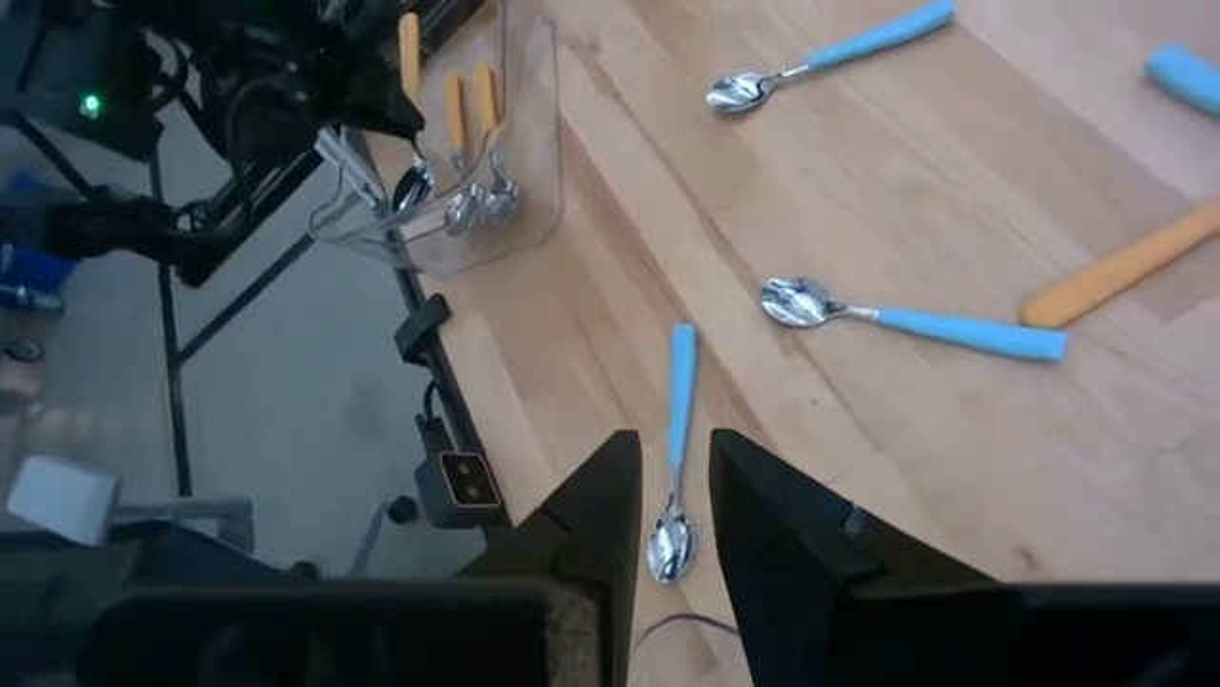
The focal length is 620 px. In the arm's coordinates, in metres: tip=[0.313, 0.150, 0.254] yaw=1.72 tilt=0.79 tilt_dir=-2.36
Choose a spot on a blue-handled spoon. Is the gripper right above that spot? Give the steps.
Blue-handled spoon: pixel (675, 449)
Spot straight below the gripper: (883, 491)
Gap right in the image: about -0.118 m
Gap up in the image: about 0.027 m
Image right, in the arm's axes = (cos(yaw), sin(yaw)) = (cos(1.72), sin(1.72)) = (-0.149, 0.989)
Image up, in the arm's axes = (-sin(yaw), cos(yaw)) = (-0.989, -0.149)
Move = gap right * image right + gap up * image up = -0.118 * (-0.149, 0.989) + 0.027 * (-0.989, -0.149) = (-0.009, -0.121) m
Goal = tip + move = (0.313, 0.150) + (-0.009, -0.121) = (0.304, 0.029) m
Length of the move = sqrt((-0.009)^2 + (-0.121)^2) = 0.121 m
Lined up (within 0.02 m)? 0.121 >= 0.02, so no
